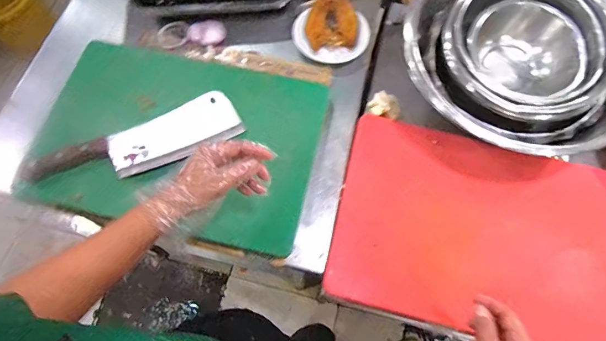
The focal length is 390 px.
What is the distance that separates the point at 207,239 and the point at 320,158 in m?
0.217

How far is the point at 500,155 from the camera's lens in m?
0.634

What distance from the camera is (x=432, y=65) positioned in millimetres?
639

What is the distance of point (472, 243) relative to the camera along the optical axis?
23.44 inches

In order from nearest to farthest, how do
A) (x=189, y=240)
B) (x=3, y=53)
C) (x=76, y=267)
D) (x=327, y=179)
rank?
(x=76, y=267) < (x=189, y=240) < (x=327, y=179) < (x=3, y=53)

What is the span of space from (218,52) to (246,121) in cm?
17.4

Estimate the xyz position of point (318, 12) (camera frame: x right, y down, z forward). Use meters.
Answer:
(0.030, -0.299, 0.724)

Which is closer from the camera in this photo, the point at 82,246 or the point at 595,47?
the point at 82,246

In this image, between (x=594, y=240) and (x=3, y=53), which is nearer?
(x=594, y=240)

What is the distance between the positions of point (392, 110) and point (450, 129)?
0.339 ft

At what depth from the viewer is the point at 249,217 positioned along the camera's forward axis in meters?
0.581

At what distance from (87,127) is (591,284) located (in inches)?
32.42

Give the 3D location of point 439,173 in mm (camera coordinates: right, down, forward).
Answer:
(225, 5, 634)

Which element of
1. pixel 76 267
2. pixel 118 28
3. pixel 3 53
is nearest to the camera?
pixel 76 267

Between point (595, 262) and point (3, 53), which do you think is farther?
point (3, 53)

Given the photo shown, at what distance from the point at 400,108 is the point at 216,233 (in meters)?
0.367

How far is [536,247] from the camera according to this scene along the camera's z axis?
59.9cm

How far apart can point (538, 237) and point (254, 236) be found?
1.444 ft

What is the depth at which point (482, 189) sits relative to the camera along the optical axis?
62.2cm

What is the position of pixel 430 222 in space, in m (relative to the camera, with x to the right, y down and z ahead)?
(0.199, 0.081, 0.605)

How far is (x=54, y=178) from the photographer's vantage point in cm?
59.6

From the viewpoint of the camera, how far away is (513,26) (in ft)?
2.022

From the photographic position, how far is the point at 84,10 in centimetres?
74.2
